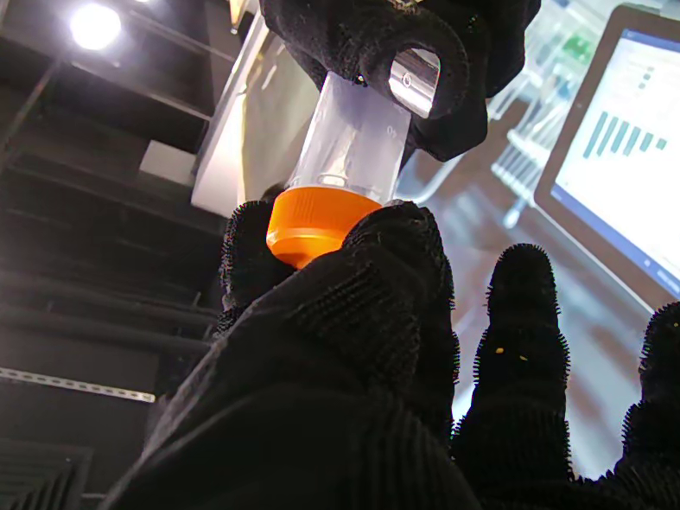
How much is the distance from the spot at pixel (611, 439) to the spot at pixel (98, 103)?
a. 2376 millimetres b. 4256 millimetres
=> b
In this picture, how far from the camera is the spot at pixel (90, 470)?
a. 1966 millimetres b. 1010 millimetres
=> a
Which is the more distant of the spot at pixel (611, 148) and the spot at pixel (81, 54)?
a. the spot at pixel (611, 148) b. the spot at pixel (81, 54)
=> b
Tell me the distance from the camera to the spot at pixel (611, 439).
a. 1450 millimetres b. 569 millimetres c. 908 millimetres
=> b
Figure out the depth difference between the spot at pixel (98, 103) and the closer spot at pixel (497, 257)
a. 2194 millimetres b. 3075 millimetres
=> b
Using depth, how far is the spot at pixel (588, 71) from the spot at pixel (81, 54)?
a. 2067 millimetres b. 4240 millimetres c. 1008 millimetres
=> b
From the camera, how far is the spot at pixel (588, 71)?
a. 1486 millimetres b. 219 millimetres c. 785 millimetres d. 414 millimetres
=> c
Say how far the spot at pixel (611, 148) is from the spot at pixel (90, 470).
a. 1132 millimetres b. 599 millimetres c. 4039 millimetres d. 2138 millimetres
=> d
